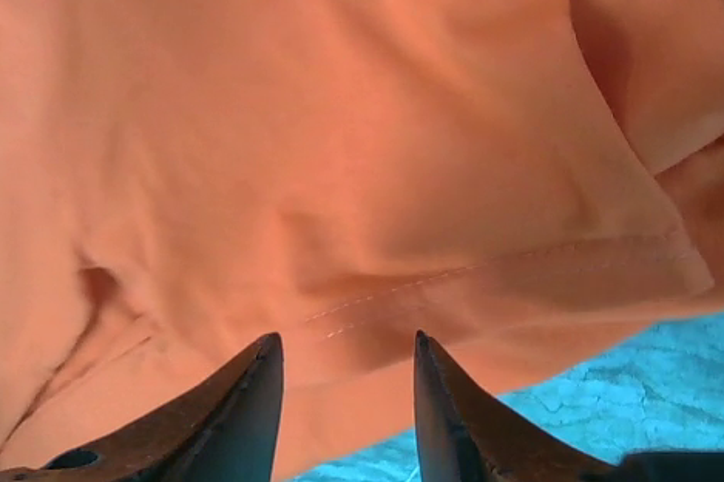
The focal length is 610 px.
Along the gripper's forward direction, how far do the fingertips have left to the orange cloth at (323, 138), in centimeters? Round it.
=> The axial distance from the jaws to the orange cloth at (323, 138) is 5 cm.
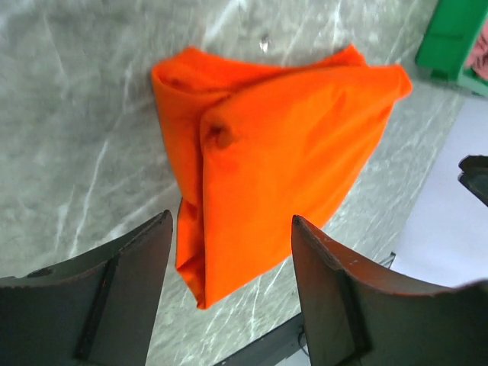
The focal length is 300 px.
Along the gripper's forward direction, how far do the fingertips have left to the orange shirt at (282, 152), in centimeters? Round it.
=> The axial distance from the jaws to the orange shirt at (282, 152) is 9 cm.
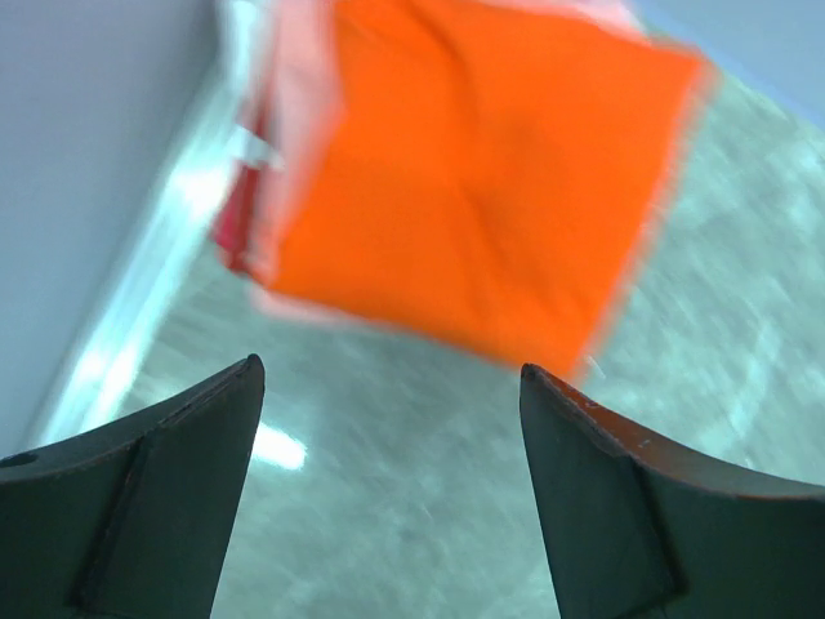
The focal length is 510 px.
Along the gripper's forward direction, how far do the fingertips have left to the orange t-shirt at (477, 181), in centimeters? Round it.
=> The axial distance from the jaws to the orange t-shirt is 17 cm.
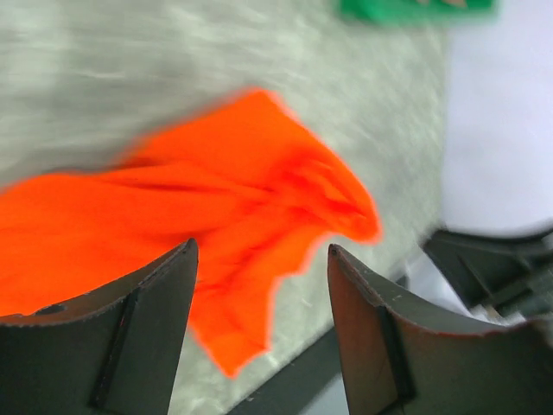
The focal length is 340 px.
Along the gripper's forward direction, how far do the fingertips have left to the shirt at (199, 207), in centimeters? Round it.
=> The axial distance from the jaws to the shirt at (199, 207) is 12 cm.
